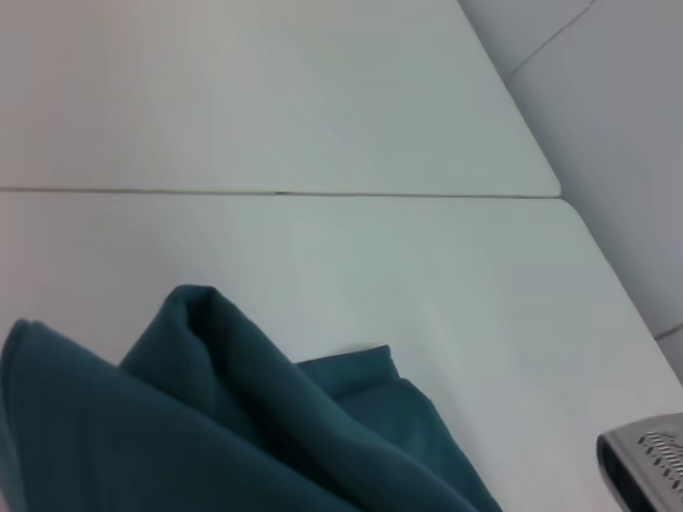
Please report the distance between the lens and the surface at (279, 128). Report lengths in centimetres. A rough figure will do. 62 centimetres.
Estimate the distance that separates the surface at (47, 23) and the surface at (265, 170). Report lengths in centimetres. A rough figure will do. 18 centimetres.
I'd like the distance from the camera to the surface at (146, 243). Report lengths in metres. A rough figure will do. 0.47 metres.
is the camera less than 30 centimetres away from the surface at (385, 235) No.
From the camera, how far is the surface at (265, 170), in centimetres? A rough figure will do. 58 centimetres.
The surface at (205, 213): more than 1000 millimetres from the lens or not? No.
